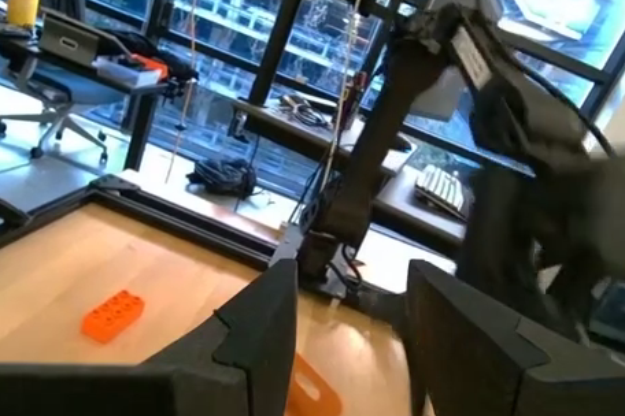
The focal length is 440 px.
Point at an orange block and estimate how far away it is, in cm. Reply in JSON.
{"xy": [117, 312], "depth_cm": 48.1}
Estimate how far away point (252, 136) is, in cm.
122.2
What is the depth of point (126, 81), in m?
1.840
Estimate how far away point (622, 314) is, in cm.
295.5
